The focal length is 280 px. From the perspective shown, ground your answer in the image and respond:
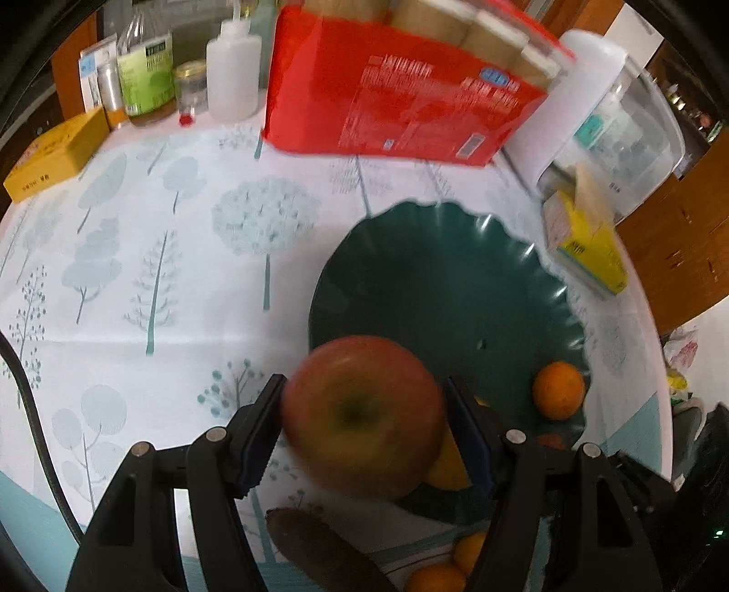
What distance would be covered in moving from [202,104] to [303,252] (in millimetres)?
268

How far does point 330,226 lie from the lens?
0.213 m

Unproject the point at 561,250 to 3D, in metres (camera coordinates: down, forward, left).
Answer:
(-0.069, 0.266, -0.235)

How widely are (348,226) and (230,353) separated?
13.1 cm

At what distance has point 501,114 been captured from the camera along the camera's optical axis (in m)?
0.216

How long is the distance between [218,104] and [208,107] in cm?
1.9

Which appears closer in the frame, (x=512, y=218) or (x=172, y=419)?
(x=172, y=419)

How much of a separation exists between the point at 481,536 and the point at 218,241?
285 mm

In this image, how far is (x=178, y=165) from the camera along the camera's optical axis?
0.204m

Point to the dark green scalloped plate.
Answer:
(428, 282)

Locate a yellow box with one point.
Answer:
(55, 155)

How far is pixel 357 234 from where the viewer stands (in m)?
0.181

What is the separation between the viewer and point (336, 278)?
0.541 ft

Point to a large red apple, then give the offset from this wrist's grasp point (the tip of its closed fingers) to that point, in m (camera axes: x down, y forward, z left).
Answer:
(362, 421), offset (-0.003, -0.056, 0.000)

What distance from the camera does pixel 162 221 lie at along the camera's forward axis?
0.582 feet

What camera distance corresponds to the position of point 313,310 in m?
0.154

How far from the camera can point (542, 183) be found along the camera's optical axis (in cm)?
30.5

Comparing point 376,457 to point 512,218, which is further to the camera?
point 512,218

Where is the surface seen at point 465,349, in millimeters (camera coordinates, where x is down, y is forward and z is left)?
(29, 190, -73)

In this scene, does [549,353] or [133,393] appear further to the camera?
[549,353]
